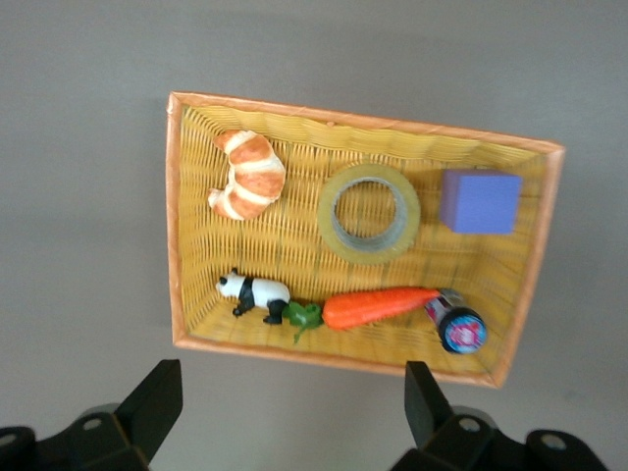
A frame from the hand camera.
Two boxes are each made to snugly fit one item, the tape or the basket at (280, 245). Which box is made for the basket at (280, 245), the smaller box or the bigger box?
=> the bigger box
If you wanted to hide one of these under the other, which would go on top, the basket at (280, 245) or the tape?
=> the basket
